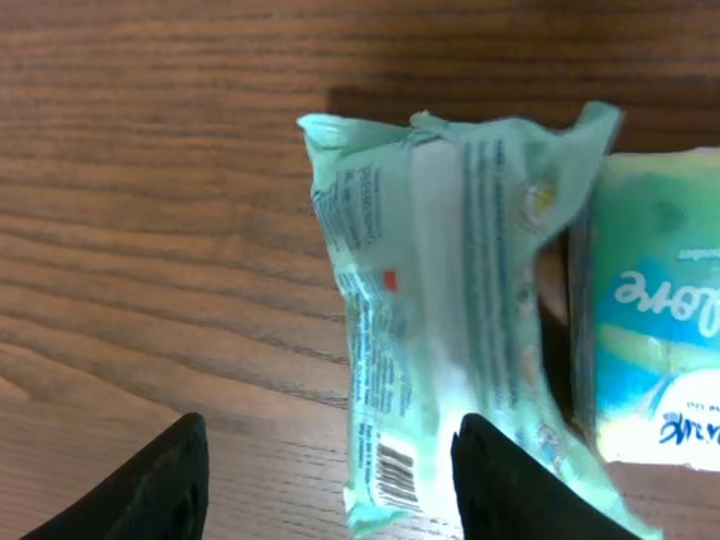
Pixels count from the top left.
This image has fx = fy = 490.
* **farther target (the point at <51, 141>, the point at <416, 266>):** the point at <51, 141>
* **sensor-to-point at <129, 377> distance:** 17.6 cm
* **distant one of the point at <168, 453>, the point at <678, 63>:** the point at <678, 63>
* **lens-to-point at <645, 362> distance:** 11.1 cm
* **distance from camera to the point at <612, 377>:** 11.4 cm
